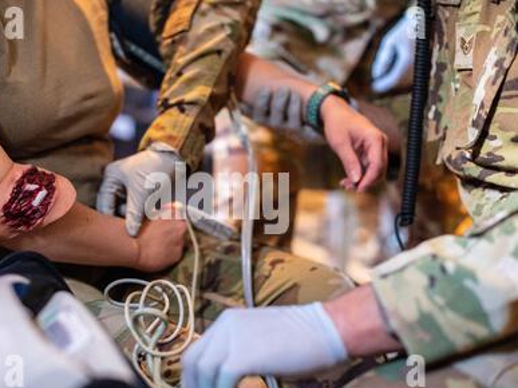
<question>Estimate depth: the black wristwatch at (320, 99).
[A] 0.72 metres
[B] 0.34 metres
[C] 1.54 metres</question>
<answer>[C] 1.54 metres</answer>
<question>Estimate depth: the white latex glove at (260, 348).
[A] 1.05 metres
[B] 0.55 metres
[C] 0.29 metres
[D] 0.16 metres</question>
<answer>[A] 1.05 metres</answer>
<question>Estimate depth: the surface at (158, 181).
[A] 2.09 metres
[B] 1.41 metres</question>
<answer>[B] 1.41 metres</answer>
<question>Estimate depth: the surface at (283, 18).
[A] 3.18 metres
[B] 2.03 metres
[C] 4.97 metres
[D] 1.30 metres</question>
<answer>[B] 2.03 metres</answer>
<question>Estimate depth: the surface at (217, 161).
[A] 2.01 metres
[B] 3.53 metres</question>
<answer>[A] 2.01 metres</answer>
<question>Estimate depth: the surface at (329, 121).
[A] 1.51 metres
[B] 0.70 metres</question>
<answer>[A] 1.51 metres</answer>
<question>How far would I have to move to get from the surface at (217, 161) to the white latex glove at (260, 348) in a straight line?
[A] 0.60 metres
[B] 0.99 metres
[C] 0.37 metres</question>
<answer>[B] 0.99 metres</answer>
